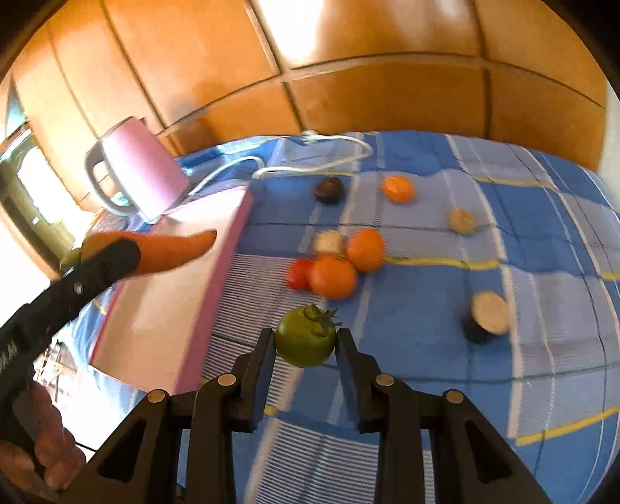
Depth estimate for the spot at pixel (270,287), please. A rough figure will do. It's 23 centimeters away.
At which pixel can you see the pink electric kettle, and how far away, in cm? (135,175), 36 centimeters
Point to a dark fruit. (329,189)
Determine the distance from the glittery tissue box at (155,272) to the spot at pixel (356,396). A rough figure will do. I don't see the glittery tissue box anywhere in the frame.
Locate a pink tray with one point. (182,283)
How far off is the spot at pixel (264,457) from whoever took this picture? A rough figure will do. Looks like 13 centimeters.
